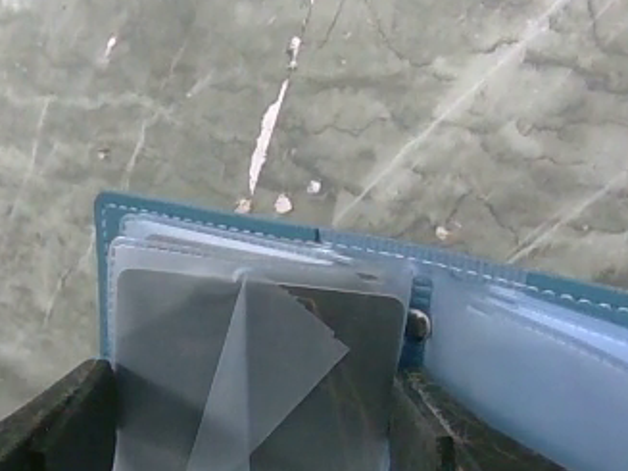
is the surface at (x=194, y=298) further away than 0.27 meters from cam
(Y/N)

N.

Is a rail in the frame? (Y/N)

N.

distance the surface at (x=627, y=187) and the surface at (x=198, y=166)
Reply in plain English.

My estimate is 0.090 meters.

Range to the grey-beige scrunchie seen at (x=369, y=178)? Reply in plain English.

I don't see the grey-beige scrunchie anywhere in the frame.

